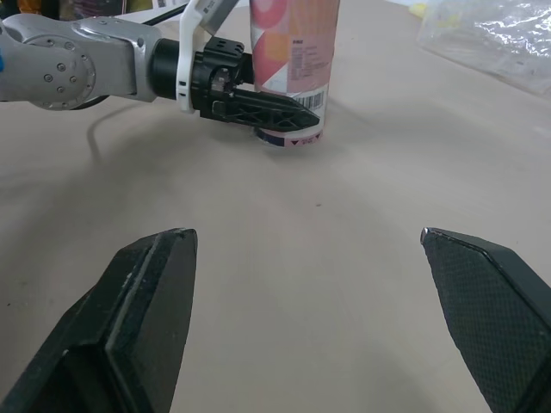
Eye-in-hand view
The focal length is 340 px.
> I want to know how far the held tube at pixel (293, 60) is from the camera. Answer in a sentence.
The camera is 9.8 inches from the held tube at pixel (293, 60).
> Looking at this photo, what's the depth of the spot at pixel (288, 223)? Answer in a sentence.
Its depth is about 8.2 inches.
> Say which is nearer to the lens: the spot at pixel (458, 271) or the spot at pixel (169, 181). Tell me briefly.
Should be the spot at pixel (458, 271).
